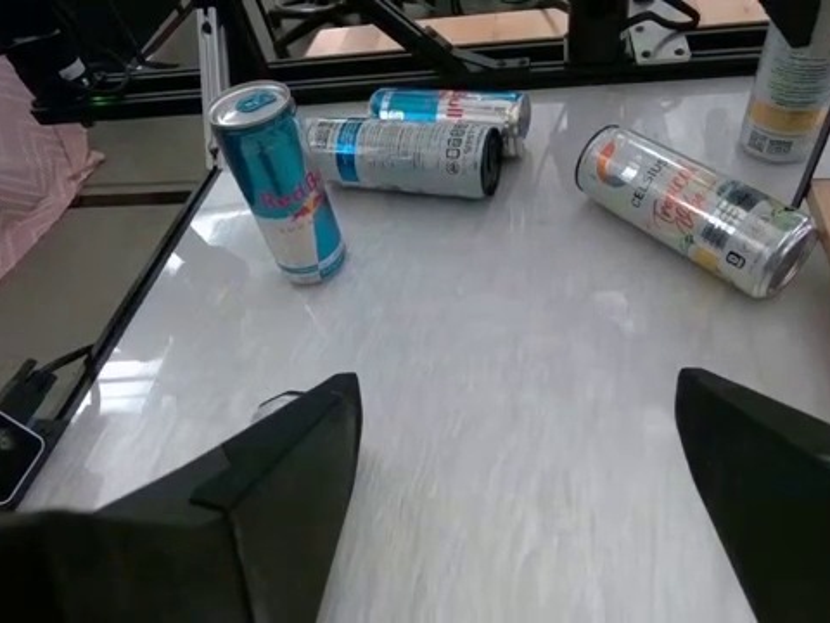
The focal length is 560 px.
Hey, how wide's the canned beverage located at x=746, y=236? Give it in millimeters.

about 55 mm

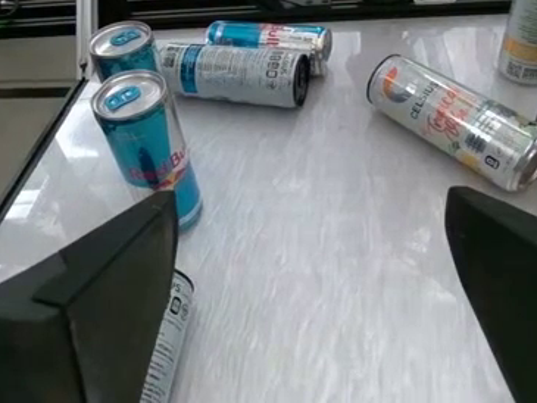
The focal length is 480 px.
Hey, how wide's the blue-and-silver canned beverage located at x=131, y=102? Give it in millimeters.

about 49 mm

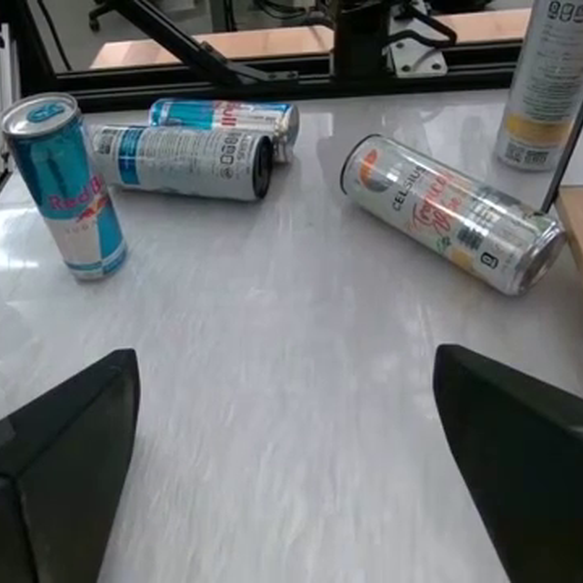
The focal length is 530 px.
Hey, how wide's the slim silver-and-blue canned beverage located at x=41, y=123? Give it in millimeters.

about 48 mm

